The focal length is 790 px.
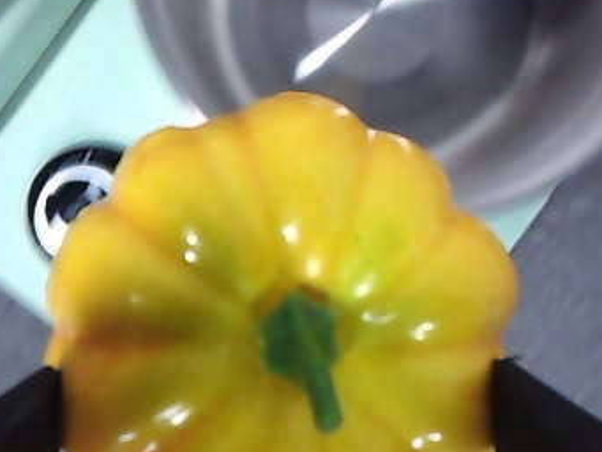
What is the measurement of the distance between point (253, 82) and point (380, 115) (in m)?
0.055

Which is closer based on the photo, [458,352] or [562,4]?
[458,352]

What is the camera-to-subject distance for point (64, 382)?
11.5cm

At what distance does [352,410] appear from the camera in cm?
11.5

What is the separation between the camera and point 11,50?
27.3 cm

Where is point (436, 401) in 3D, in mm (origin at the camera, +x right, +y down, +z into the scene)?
(20, 25, 117)

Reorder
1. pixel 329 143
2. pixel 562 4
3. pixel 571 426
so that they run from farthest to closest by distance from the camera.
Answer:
pixel 562 4 > pixel 329 143 > pixel 571 426

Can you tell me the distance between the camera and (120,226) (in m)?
0.119

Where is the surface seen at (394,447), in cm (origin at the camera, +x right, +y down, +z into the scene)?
(1.3, 3.1, 11.4)

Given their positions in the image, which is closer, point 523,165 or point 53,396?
point 53,396

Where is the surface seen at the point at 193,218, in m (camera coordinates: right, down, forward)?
(-0.016, -0.001, 0.116)

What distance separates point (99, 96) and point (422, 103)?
121 mm

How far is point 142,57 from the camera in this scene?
0.298m

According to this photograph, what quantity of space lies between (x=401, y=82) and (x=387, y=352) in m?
0.200

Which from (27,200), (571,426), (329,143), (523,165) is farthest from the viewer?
(27,200)

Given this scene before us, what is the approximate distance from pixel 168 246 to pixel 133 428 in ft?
0.085

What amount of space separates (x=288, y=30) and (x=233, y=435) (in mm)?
217

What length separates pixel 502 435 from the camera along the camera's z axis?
11.6 cm

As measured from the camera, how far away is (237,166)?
11.9 cm

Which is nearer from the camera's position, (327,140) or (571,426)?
(571,426)

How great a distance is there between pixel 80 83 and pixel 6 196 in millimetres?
51

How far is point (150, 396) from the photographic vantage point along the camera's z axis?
109 millimetres

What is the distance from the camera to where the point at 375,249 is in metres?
0.119
